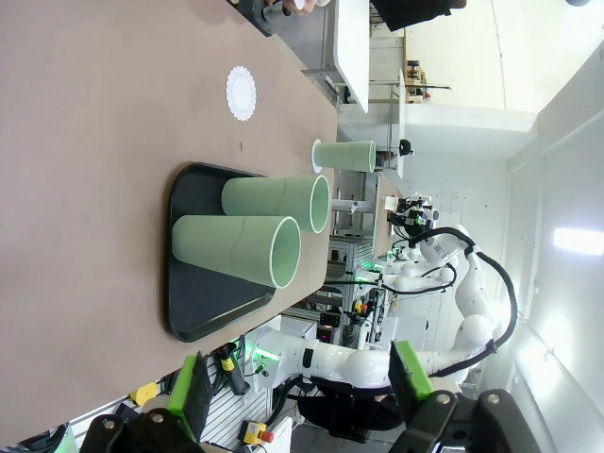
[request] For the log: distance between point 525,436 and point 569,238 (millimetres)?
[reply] 3366mm
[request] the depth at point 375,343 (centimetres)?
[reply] 281.3cm
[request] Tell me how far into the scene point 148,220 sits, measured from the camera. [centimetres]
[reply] 40.0cm
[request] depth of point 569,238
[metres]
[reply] 2.437m
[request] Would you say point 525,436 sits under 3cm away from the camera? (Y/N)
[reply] N
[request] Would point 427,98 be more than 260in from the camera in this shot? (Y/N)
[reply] N
